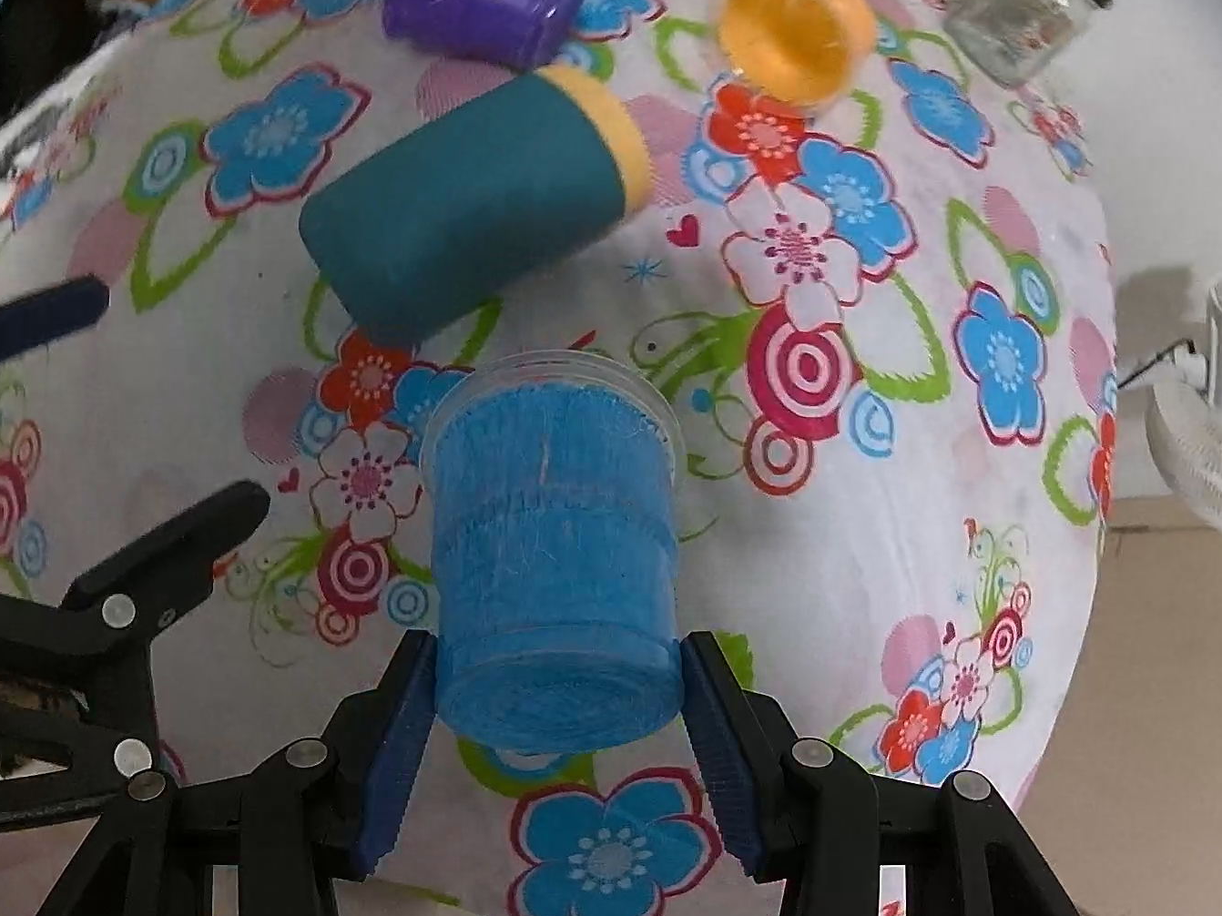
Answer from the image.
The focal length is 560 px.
Tell me how long the light blue cup is, end to end. (in m) Roughly is fine. Reply in plain English.
Maybe 0.10 meters.

What's the grasp width for the light blue cup? (in m) Roughly is fine. Reply in plain English.
0.06 meters, roughly.

How far does the camera sit from the light blue cup? (in m) Roughly is fine. Reply in plain English.
It's about 0.11 meters away.

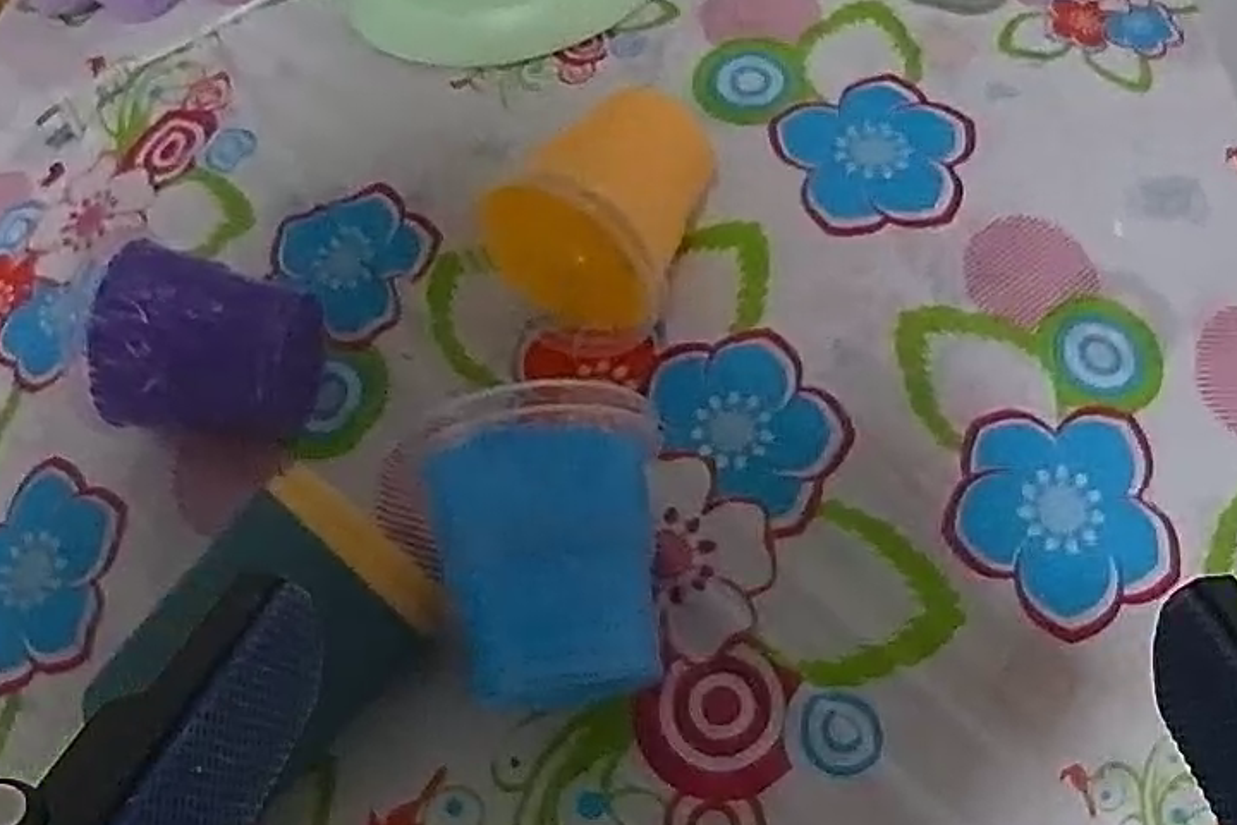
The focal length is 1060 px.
Tell me how long the orange cup near (x=595, y=219) is, end to end. (in m) Roughly is fine. Reply in plain English.
Maybe 0.09 meters.

What's the grasp width for the orange cup near (x=595, y=219)? (in m) Roughly is fine. Reply in plain English.
0.06 meters, roughly.

How far does the camera sit from the purple cup near (x=200, y=339)? (in m) Roughly is fine. Reply in plain English.
It's about 0.33 meters away.

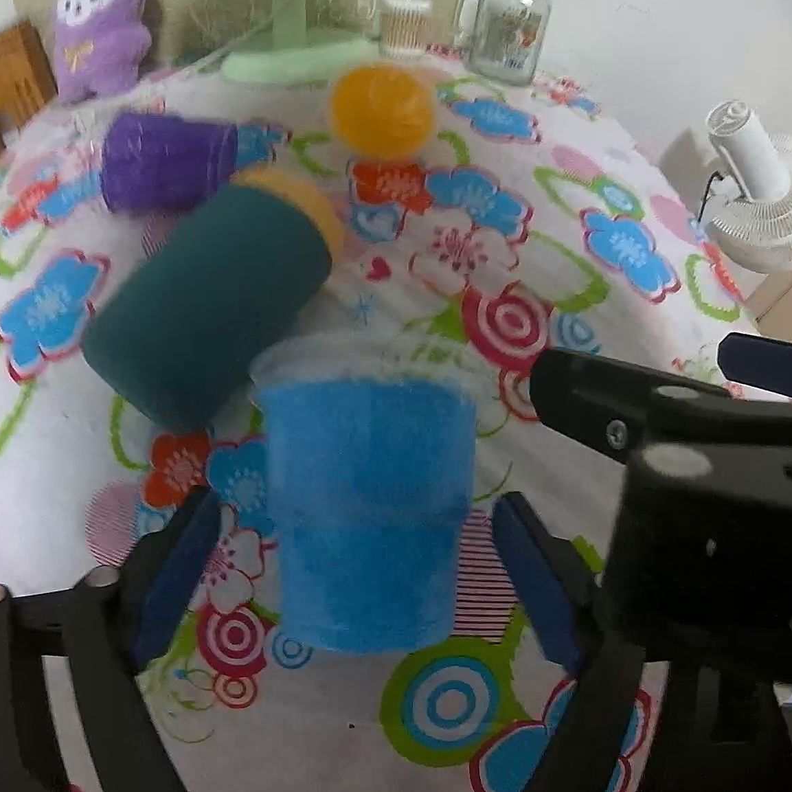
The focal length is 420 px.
What's the grasp width for the blue cup? (in m) Roughly is fine. Reply in plain English.
0.05 meters, roughly.

How far does the camera sit from the blue cup? (in m) Roughly is fine. Reply in plain English.
It's about 0.10 meters away.

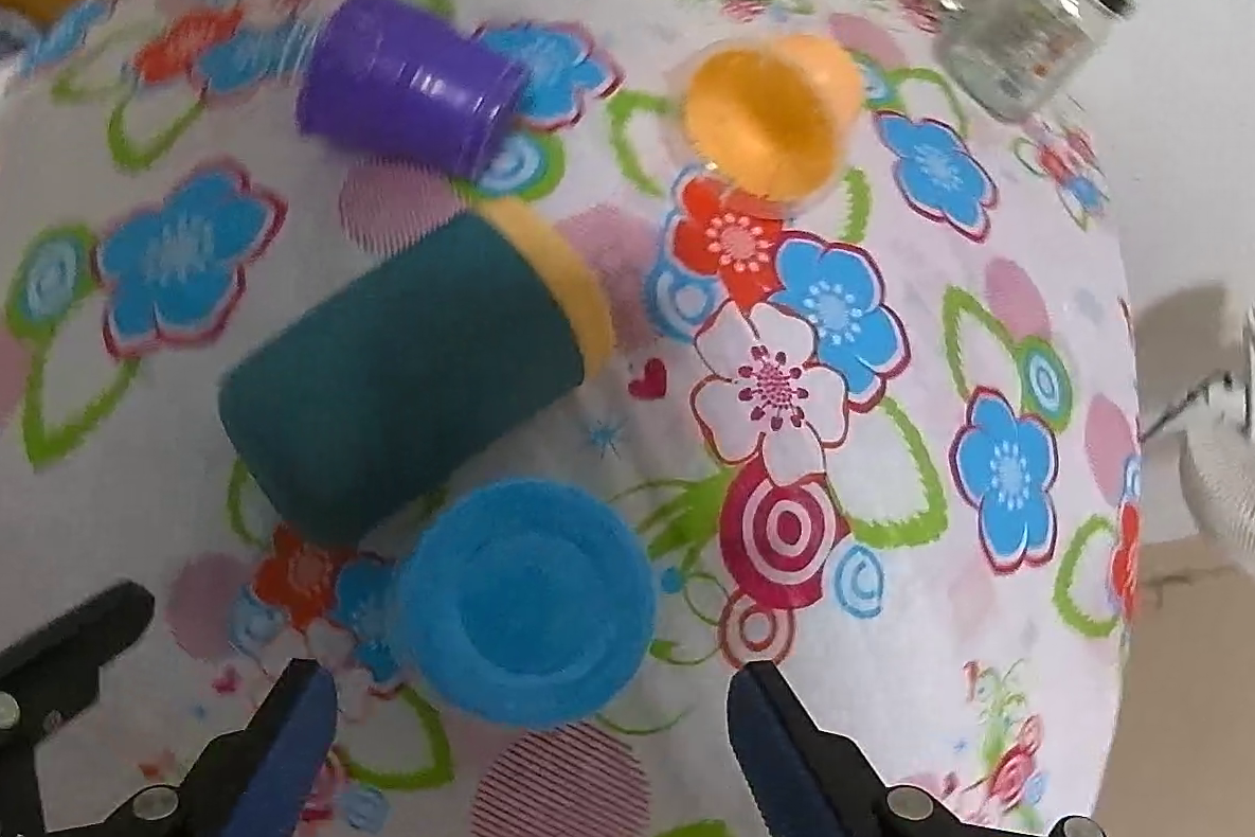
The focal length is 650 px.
How far does the camera sit from the blue cup? (in m) Roughly is fine. Reply in plain English.
It's about 0.14 meters away.

